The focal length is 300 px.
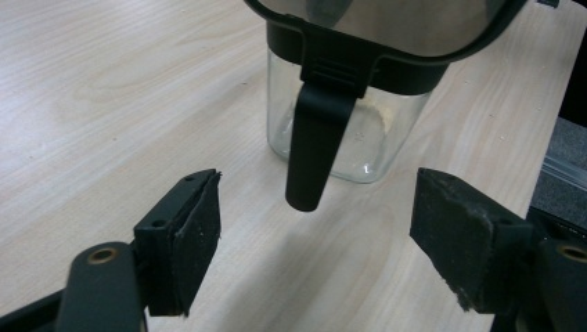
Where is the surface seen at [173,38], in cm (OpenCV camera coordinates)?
(-9.6, -10.3, 23.9)

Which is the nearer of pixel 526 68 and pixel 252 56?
pixel 252 56

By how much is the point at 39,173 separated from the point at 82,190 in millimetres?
27

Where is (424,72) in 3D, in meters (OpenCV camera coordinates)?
(0.044, -0.031, 0.100)

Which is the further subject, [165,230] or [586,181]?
[586,181]

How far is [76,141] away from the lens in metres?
0.17

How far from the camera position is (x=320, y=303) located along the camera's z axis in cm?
13.0

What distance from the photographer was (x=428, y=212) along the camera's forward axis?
0.296 ft

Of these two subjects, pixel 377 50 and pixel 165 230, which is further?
pixel 377 50

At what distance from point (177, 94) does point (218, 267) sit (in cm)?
12.2

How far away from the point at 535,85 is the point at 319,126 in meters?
0.24

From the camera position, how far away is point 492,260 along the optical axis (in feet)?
0.22

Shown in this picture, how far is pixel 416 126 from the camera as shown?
0.20 meters

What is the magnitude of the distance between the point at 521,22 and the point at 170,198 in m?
0.38

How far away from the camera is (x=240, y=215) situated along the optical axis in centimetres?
15.2

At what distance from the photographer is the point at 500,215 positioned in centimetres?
6.8

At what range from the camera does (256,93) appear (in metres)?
0.21
